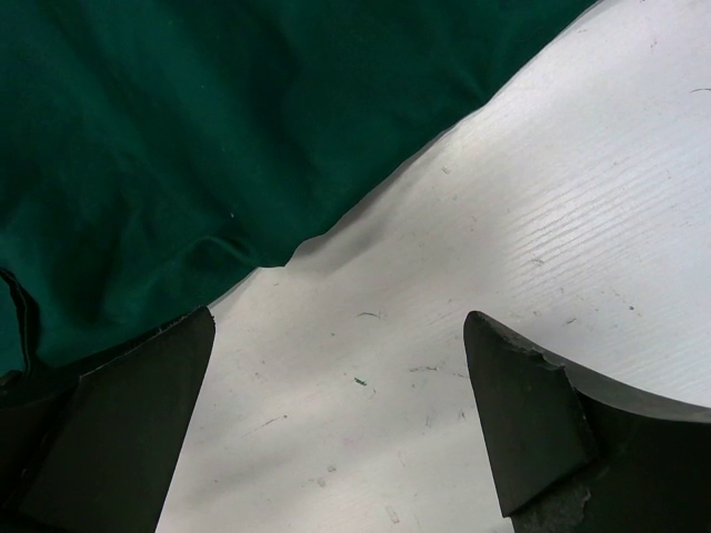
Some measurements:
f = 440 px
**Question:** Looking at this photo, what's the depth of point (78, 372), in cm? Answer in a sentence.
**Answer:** The camera sees point (78, 372) at a depth of 8.8 cm.

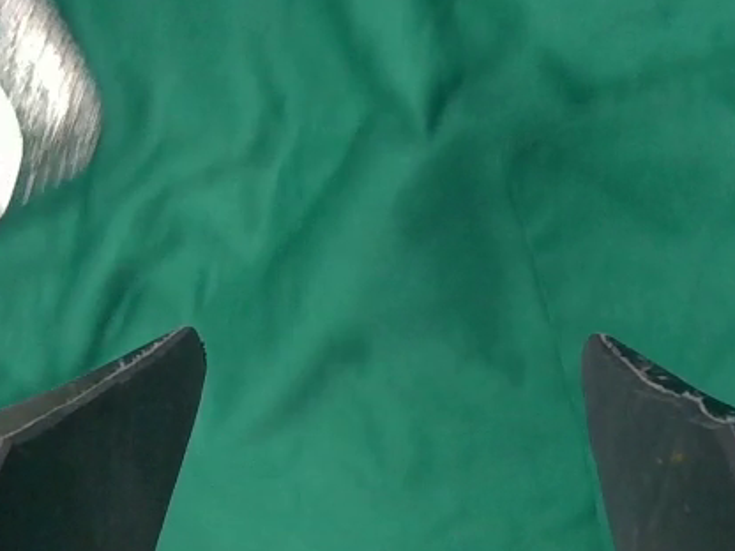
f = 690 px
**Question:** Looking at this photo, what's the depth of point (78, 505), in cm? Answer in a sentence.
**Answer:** The camera sees point (78, 505) at a depth of 9.9 cm.

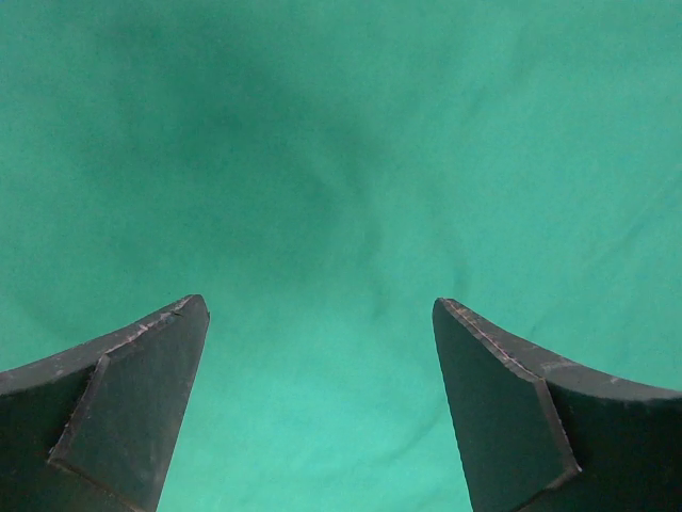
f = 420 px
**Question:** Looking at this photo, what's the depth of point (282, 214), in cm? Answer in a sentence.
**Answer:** The camera sees point (282, 214) at a depth of 21.8 cm.

